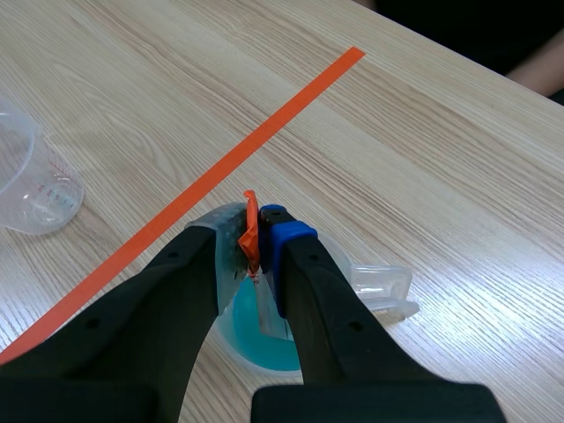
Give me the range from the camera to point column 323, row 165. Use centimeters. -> 34.8 cm
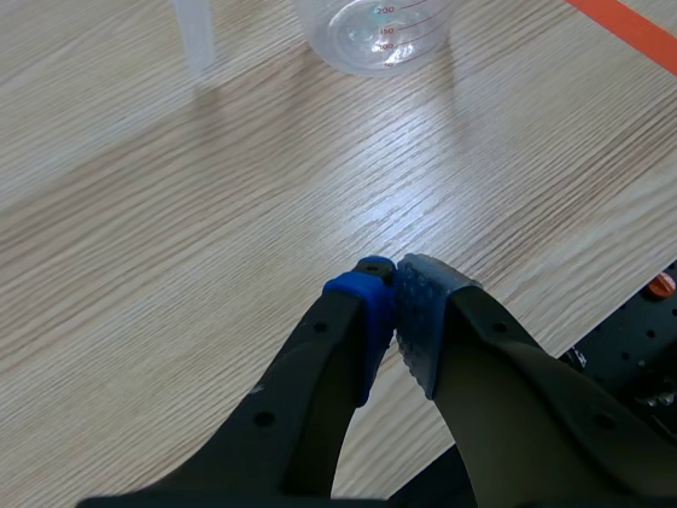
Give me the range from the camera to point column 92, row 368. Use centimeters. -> 19.1 cm
